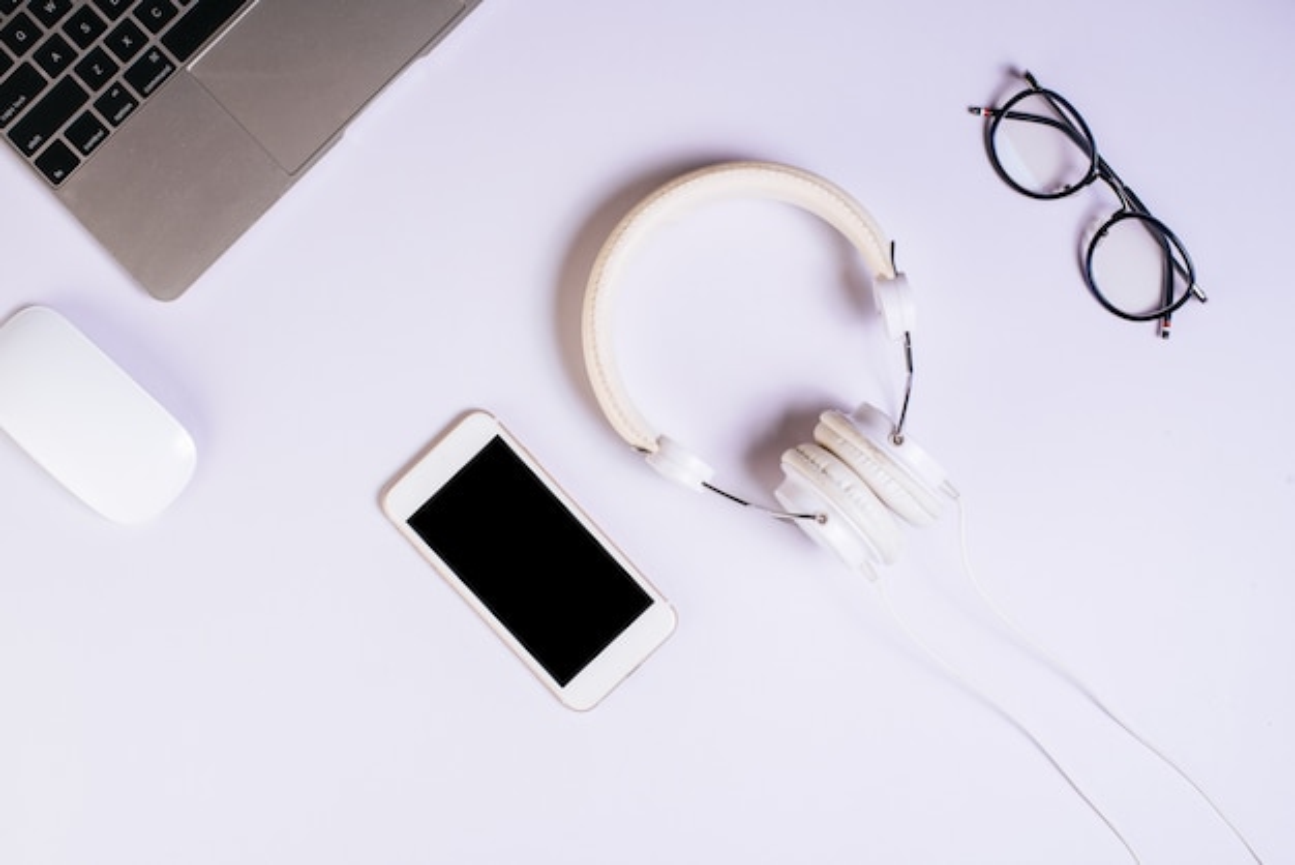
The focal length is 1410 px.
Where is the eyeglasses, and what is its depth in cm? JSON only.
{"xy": [1064, 170], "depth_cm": 67.5}
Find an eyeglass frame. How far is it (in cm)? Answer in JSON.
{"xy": [1095, 174], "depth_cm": 66.8}
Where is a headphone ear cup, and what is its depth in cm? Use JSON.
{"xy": [878, 468], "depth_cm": 61.9}
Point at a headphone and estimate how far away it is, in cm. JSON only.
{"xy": [842, 443], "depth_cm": 62.8}
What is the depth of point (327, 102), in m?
0.641
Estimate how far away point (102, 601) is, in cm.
66.4
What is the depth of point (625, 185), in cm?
66.5
